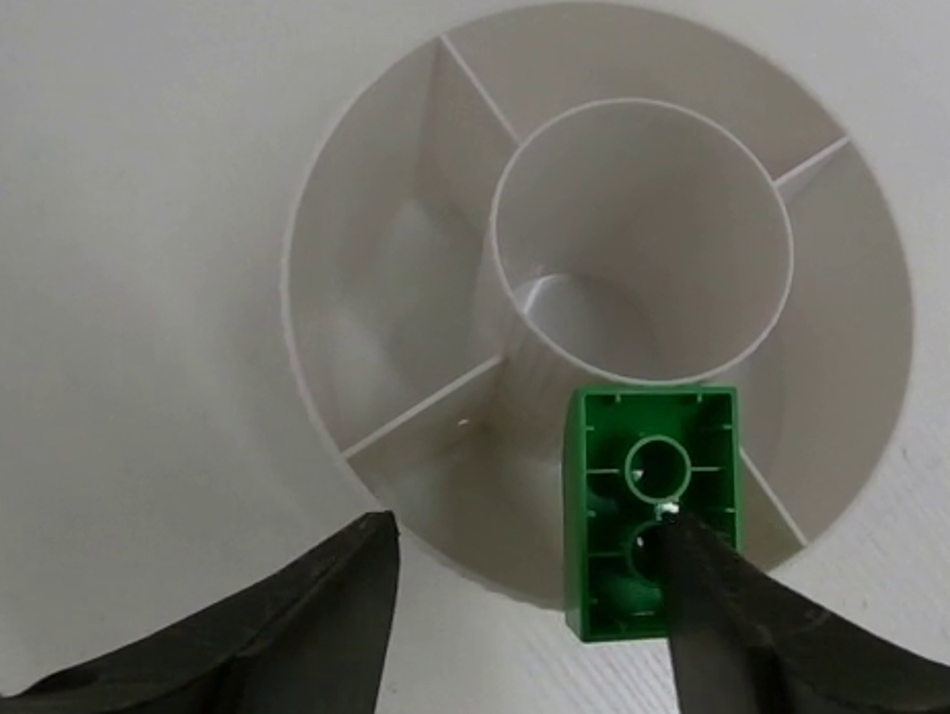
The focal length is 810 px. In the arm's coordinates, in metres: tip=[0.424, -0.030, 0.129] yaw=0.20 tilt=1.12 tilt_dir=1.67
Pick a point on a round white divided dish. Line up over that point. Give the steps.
Round white divided dish: at (574, 194)
Where the gripper would land: (473, 569)
Offset right in the picture: about 0.019 m
Offset up in the picture: about 0.092 m
Picture right, in the arm's axes = (cos(yaw), sin(yaw)) = (cos(0.20), sin(0.20)) = (0.980, 0.199)
Picture up, in the arm's axes = (-sin(yaw), cos(yaw)) = (-0.199, 0.980)
Move = offset right * picture right + offset up * picture up = 0.019 * (0.980, 0.199) + 0.092 * (-0.199, 0.980) = (0.000, 0.094) m
New position = tip + move = (0.424, -0.030) + (0.000, 0.094) = (0.424, 0.064) m
Distance to move = sqrt(0.000^2 + 0.094^2) = 0.094 m
Lined up already (within 0.02 m)? 0.094 >= 0.02, so no
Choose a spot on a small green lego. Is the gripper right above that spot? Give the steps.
Small green lego: at (646, 451)
Where the gripper would land: (473, 569)
Offset right in the picture: about 0.022 m
Offset up in the picture: about 0.014 m
Picture right, in the arm's axes = (cos(yaw), sin(yaw)) = (cos(0.20), sin(0.20)) = (0.980, 0.199)
Picture up, in the arm's axes = (-sin(yaw), cos(yaw)) = (-0.199, 0.980)
Move = offset right * picture right + offset up * picture up = 0.022 * (0.980, 0.199) + 0.014 * (-0.199, 0.980) = (0.019, 0.018) m
New position = tip + move = (0.424, -0.030) + (0.019, 0.018) = (0.443, -0.012) m
Distance to move = sqrt(0.019^2 + 0.018^2) = 0.026 m
Lined up (within 0.02 m)? 0.026 >= 0.02, so no
